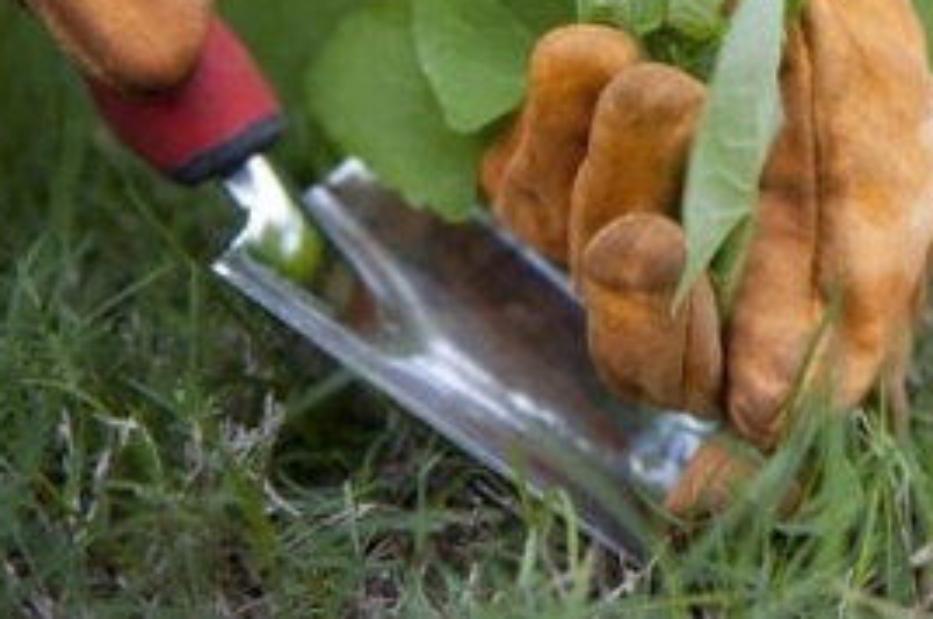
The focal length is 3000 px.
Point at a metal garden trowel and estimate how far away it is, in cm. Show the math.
Position in the image: (419, 307)
Endpoints: (99, 92), (656, 495)
Span in pixels = √((656 − 99)² + (495 − 92)²) = 688 px
Actual span ≈ 18.0 cm
Distance from the camera = focal length × actual span ÷ span in pixels = 3000 × 18.0 ÷ 688 = 78.5 cm
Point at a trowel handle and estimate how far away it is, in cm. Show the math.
Position in the image: (200, 113)
Endpoints: (116, 133), (273, 95)
Span in pixels = √((273 − 116)² + (133 − 95)²) = 162 px
Actual span ≈ 4.1 cm
Distance from the camera = focal length × actual span ÷ span in pixels = 3000 × 4.1 ÷ 162 = 75.9 cm
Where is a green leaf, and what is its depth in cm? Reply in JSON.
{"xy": [732, 133], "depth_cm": 69.5}
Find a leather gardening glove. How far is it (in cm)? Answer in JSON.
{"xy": [830, 78], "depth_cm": 75.2}
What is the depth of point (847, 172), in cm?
74.7
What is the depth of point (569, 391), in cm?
78.9
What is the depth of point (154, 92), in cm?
75.2
